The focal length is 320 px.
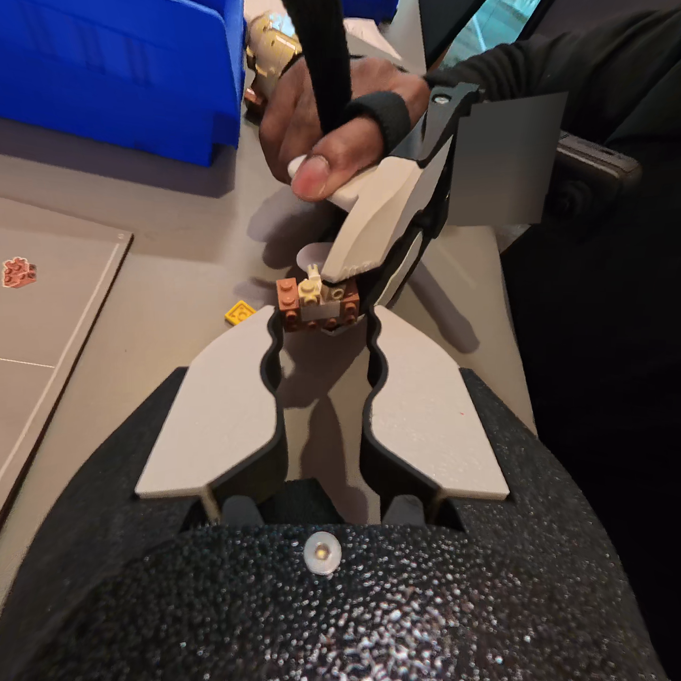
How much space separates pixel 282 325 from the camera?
0.127 meters

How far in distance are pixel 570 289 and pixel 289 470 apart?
26.2cm

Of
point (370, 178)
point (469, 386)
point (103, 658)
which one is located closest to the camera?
point (103, 658)

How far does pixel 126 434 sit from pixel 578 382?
29.1 cm

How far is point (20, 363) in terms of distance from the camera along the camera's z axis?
0.147 metres

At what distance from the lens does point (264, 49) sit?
247 mm

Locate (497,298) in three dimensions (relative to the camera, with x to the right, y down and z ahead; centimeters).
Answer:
(15.2, -4.3, 31.9)

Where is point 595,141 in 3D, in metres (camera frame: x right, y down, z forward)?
(0.228, -0.180, 0.295)

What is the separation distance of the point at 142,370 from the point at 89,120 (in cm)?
17.4

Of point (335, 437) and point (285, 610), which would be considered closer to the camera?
point (285, 610)

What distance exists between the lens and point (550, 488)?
6.4 centimetres

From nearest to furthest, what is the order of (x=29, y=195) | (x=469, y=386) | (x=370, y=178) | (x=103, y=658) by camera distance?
(x=103, y=658)
(x=469, y=386)
(x=370, y=178)
(x=29, y=195)

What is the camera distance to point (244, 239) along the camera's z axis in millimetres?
231

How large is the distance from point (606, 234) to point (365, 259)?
0.789 feet

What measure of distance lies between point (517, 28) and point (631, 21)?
188.03 inches

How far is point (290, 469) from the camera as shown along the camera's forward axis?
0.589 feet

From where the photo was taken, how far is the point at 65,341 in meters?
0.158

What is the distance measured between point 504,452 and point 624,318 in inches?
9.15

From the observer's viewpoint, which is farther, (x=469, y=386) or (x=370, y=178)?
(x=370, y=178)

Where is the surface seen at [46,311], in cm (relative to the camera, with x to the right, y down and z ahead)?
(-15.6, -1.6, 16.0)

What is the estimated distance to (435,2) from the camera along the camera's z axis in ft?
2.592

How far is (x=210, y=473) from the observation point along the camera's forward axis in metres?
0.063

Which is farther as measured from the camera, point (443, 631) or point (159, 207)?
point (159, 207)
